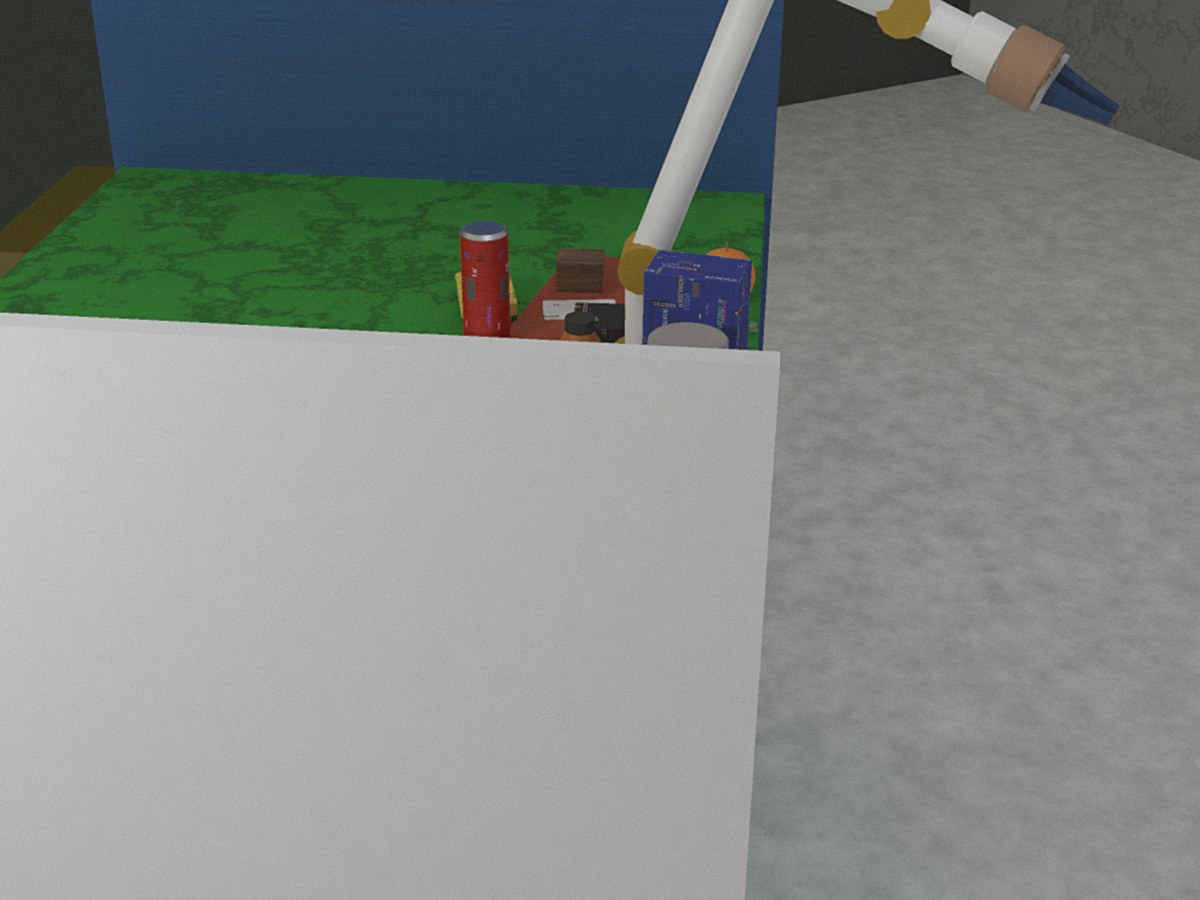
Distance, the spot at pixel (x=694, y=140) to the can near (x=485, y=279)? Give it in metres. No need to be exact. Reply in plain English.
Close to 0.3 m.

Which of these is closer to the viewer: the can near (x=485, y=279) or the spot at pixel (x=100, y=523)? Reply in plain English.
The spot at pixel (x=100, y=523), I think.

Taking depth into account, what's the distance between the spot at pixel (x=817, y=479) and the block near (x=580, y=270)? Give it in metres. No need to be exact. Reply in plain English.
Straight line: 1.5 m.

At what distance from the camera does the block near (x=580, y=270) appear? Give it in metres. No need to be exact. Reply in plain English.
Close to 2.0 m.

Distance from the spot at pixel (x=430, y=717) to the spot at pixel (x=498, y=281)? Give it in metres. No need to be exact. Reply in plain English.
Approximately 0.7 m.

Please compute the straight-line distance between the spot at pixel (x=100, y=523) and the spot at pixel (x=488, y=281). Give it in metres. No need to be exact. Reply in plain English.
Roughly 0.7 m.

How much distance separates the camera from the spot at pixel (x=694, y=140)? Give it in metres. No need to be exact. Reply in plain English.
Somewhere near 1.6 m.

